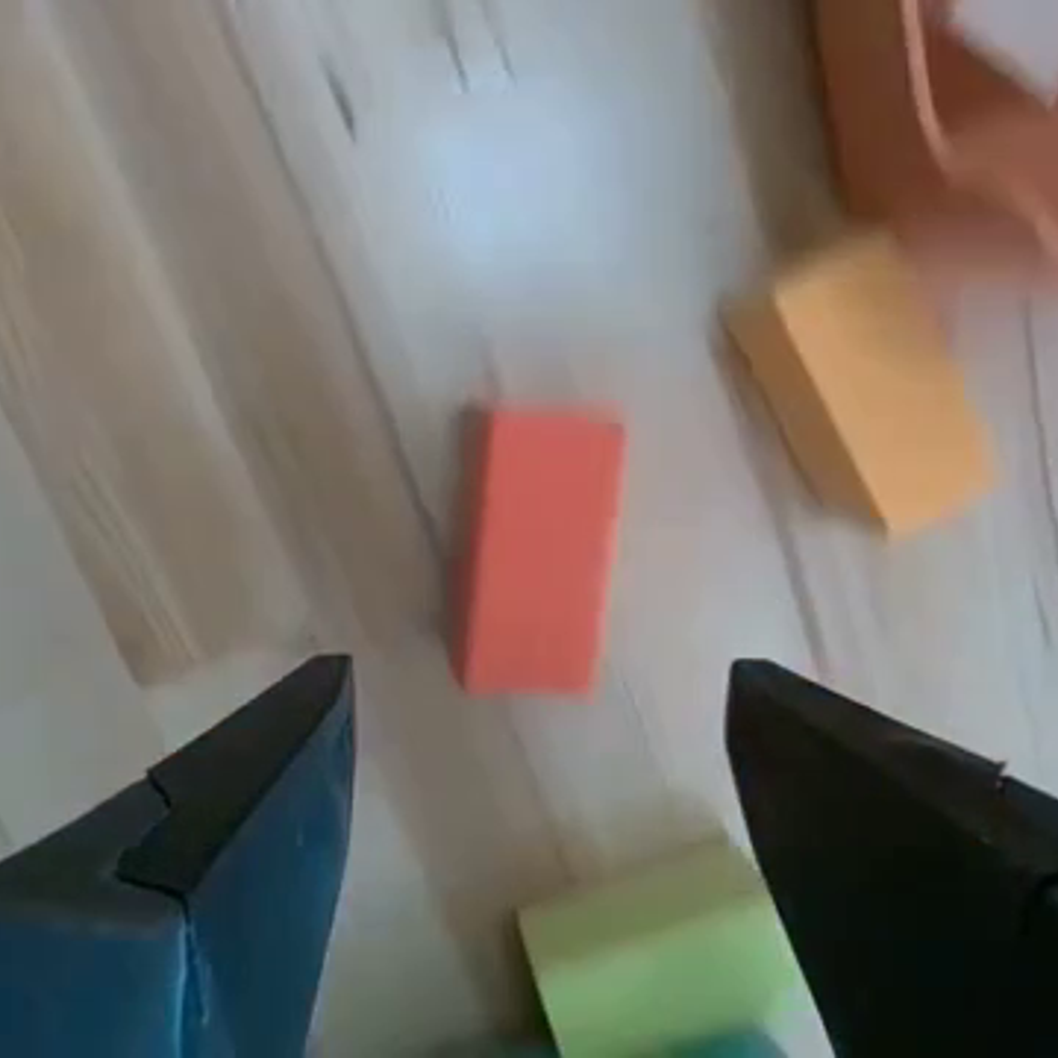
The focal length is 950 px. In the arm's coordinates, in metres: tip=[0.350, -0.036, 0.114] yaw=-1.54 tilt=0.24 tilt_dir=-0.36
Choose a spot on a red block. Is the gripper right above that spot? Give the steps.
Red block: at (536, 551)
Spot straight below the gripper: (471, 567)
Error right in the picture ≈ 0.013 m
Error up in the picture ≈ 0.004 m
Picture right, in the arm's axes = (cos(yaw), sin(yaw)) = (cos(-1.54), sin(-1.54)) = (0.031, -1.000)
Picture up, in the arm's axes = (-sin(yaw), cos(yaw)) = (1.000, 0.031)
Move = error right × picture right + error up × picture up = 0.013 × (0.031, -1.000) + 0.004 × (1.000, 0.031) = (0.004, -0.013) m
New position = tip + move = (0.350, -0.036) + (0.004, -0.013) = (0.354, -0.049) m
Length of the move = √(0.004² + (-0.013)²) = 0.014 m
Lined up (within 0.02 m)? 0.014 < 0.02, so yes
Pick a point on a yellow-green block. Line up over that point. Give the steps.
Yellow-green block: at (668, 956)
Spot straight below the gripper: (471, 567)
Error right in the picture ≈ 0.047 m
Error up in the picture ≈ -0.093 m
Picture right, in the arm's axes = (cos(yaw), sin(yaw)) = (cos(-1.54), sin(-1.54)) = (0.031, -1.000)
Picture up, in the arm's axes = (-sin(yaw), cos(yaw)) = (1.000, 0.031)
Move = error right × picture right + error up × picture up = 0.047 × (0.031, -1.000) + (-0.093) × (1.000, 0.031) = (-0.092, -0.050) m
New position = tip + move = (0.350, -0.036) + (-0.092, -0.050) = (0.258, -0.086) m
Length of the move = √((-0.092)² + (-0.050)²) = 0.105 m
Lined up already (within 0.02 m)? 0.105 ≥ 0.02, so no
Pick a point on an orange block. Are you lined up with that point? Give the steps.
Orange block: at (862, 383)
Spot straight below the gripper: (471, 567)
Error right in the picture ≈ 0.082 m
Error up in the picture ≈ 0.037 m
Picture right, in the arm's axes = (cos(yaw), sin(yaw)) = (cos(-1.54), sin(-1.54)) = (0.031, -1.000)
Picture up, in the arm's axes = (-sin(yaw), cos(yaw)) = (1.000, 0.031)
Move = error right × picture right + error up × picture up = 0.082 × (0.031, -1.000) + 0.037 × (1.000, 0.031) = (0.040, -0.081) m
New position = tip + move = (0.350, -0.036) + (0.040, -0.081) = (0.390, -0.117) m
Length of the move = √(0.040² + (-0.081)²) = 0.090 m
Lined up (within 0.02 m)? 0.090 ≥ 0.02, so no
